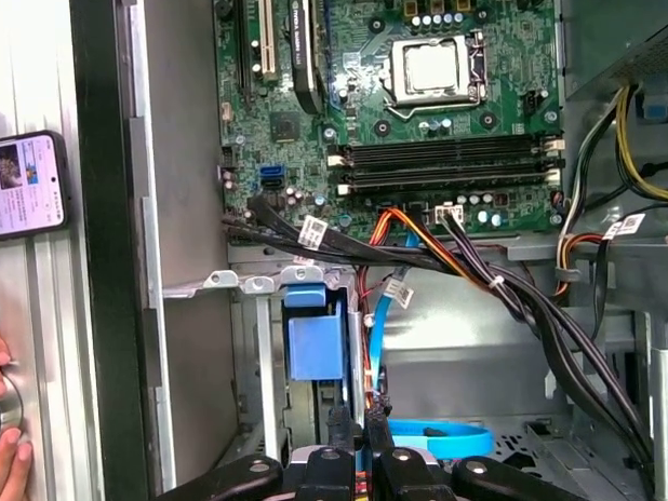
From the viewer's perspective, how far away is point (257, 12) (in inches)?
12.34

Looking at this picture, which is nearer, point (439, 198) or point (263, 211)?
point (263, 211)

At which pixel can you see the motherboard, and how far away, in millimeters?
(418, 102), 305 millimeters

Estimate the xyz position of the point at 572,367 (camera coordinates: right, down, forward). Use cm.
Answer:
(11.6, 5.7, 20.7)

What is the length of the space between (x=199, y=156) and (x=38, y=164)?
0.517 ft

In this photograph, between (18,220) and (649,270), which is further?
(18,220)

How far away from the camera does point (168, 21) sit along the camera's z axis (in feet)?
0.79

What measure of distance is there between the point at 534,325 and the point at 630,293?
2.06 inches

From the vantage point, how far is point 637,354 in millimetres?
300

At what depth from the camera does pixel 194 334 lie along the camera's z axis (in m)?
0.26

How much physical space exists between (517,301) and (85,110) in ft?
0.77

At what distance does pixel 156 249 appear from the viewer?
0.17m

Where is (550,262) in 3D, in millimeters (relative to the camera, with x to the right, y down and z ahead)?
(157, 9, 310)

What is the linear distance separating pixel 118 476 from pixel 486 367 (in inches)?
10.12

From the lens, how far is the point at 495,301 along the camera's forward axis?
32.4 centimetres

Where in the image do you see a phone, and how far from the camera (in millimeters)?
(24, 183), 336 millimeters

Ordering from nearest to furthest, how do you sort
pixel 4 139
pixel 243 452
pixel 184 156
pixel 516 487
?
1. pixel 516 487
2. pixel 184 156
3. pixel 243 452
4. pixel 4 139

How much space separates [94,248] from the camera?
164 mm

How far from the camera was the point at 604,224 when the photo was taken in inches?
12.05
